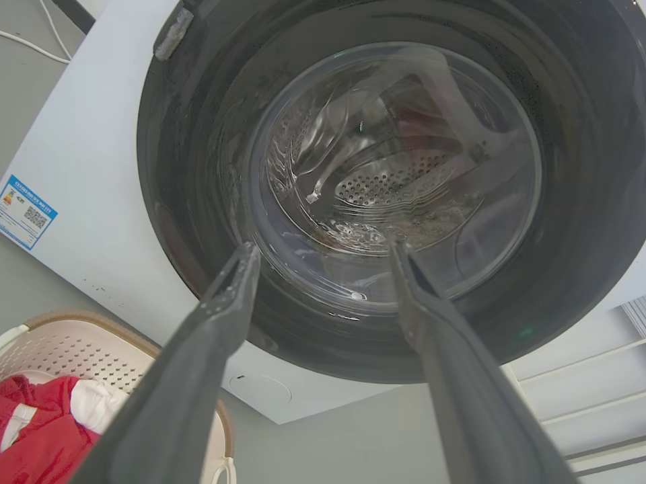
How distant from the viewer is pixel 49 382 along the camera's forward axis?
42.5 cm

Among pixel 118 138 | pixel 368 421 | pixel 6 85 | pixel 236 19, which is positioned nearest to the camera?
pixel 236 19

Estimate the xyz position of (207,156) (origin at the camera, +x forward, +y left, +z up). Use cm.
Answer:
(33.1, 11.6, 8.6)

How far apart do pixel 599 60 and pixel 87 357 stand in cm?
61.4

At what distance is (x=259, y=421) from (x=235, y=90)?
0.64m

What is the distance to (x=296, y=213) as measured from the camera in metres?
0.42

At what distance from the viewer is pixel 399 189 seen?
15.57 inches

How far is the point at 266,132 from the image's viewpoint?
1.119 feet

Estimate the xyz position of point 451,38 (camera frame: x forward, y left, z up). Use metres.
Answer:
(0.253, -0.103, 0.164)

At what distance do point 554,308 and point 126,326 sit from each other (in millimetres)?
625

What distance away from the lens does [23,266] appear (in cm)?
49.6

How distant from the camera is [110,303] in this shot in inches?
20.96

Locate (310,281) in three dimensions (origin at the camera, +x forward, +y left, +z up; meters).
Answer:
(0.440, 0.016, -0.052)

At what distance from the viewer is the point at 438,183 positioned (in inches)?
14.99

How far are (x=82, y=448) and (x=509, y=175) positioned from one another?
0.58 m

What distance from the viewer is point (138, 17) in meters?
0.29

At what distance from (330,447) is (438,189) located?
688mm

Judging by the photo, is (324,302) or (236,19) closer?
(236,19)

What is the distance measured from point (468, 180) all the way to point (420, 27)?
175 mm

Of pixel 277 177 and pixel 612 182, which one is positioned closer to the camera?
pixel 612 182

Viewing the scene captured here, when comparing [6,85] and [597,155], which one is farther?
[6,85]

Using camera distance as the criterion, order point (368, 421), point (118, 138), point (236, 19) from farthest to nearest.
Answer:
point (368, 421) → point (118, 138) → point (236, 19)

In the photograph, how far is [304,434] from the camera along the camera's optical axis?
0.75 metres
